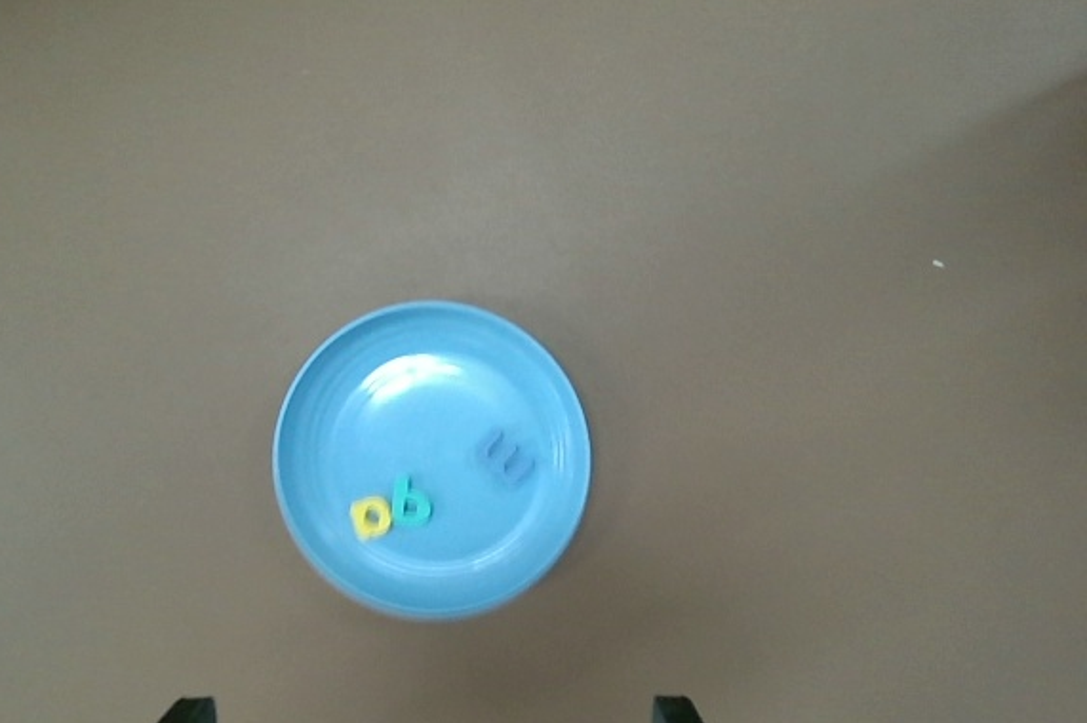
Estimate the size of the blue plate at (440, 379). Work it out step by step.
Actual span ≈ 19.8 cm
Opposite edges: (273, 460), (591, 460)
Span in the image = 591 − 273 = 318 px
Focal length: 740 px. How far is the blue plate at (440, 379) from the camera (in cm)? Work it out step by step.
Depth = focal length × actual span ÷ span in the image = 740 × 19.8 ÷ 318 = 46.1 cm
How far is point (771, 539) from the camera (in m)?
0.48
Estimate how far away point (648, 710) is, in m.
0.49
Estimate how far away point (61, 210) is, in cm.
47.8
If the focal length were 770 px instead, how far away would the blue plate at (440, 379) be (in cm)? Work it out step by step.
Depth = focal length × actual span ÷ span in the image = 770 × 19.8 ÷ 318 = 47.9 cm
